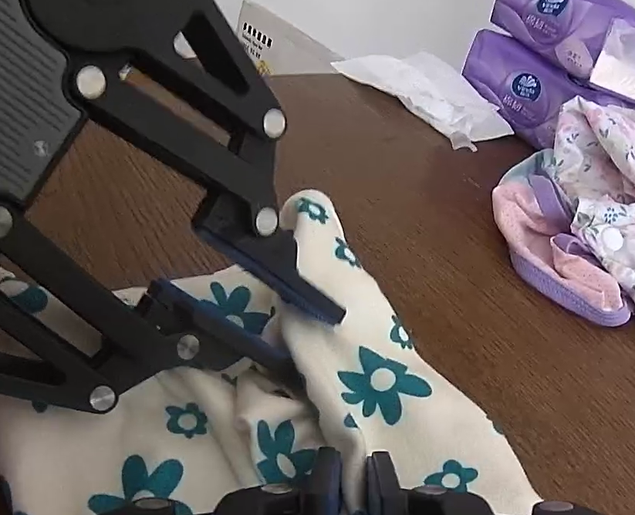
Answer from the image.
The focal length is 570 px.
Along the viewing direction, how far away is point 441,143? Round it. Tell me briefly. Close to 0.41 metres.
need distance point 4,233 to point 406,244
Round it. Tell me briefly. The distance is about 0.21 metres.
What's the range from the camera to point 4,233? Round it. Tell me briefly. Around 0.12 metres.
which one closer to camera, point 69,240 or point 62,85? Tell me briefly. Point 62,85 is in front.
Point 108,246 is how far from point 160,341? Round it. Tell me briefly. Around 0.11 metres, point to point.
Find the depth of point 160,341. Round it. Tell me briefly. Somewhere near 0.15 metres.
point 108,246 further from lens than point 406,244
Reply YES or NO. NO
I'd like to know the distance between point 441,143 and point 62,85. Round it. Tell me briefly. Roughly 0.32 metres in a straight line.
